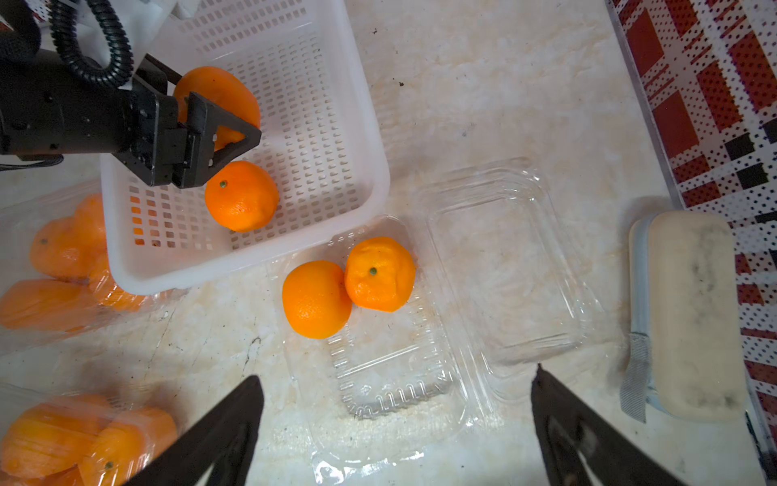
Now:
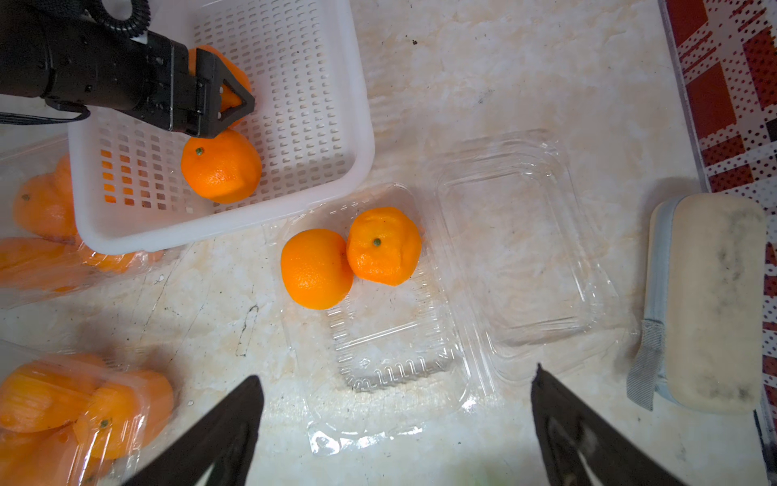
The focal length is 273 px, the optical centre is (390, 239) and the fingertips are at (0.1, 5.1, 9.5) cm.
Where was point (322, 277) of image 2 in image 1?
[322, 307]
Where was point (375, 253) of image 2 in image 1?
[371, 282]
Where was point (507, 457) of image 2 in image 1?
[511, 478]
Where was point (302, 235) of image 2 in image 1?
[302, 267]
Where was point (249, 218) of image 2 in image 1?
[265, 253]
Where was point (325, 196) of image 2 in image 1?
[339, 227]
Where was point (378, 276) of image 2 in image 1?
[375, 303]
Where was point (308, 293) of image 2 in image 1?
[309, 323]
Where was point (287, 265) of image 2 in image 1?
[288, 297]
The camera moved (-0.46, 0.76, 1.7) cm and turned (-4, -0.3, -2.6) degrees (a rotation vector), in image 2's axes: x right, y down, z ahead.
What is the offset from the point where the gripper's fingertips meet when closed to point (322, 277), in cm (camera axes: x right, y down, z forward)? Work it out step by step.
In image 1: (322, 307)
Lens distortion: small
Without the rotation = (322, 307) rotated by (4, 0.3, 2.6) degrees = (322, 284)
Disparity in y = 284 − 277 = 7 px, too small to triangulate
Depth by eye ≈ 25.6 cm
Right of the camera ≈ -6.4 cm
Down from the camera ≈ 3.3 cm
Offset = (right, down, depth) − fingertips = (-6.4, 3.3, 25.6) − (0.1, 5.1, 9.5) = (-6.5, -1.8, 16.1) cm
Between the fingers? no
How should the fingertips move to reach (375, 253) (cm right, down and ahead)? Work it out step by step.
In image 1: (371, 282)
Lens distortion: small
Without the rotation = (371, 282) rotated by (4, 0.3, 2.6) degrees = (371, 262)
Disparity in y = 262 − 253 = 9 px, too small to triangulate
Depth by eye ≈ 26.0 cm
Right of the camera = (x − centre x) × depth / focal length = (375 − 390) × 26.0 / 273 = -1.4 cm
Down from the camera = (y − centre y) × depth / focal length = (253 − 239) × 26.0 / 273 = 1.3 cm
Offset = (right, down, depth) − fingertips = (-1.4, 1.3, 26.0) − (0.1, 5.1, 9.5) = (-1.5, -3.8, 16.5) cm
Between the fingers? no
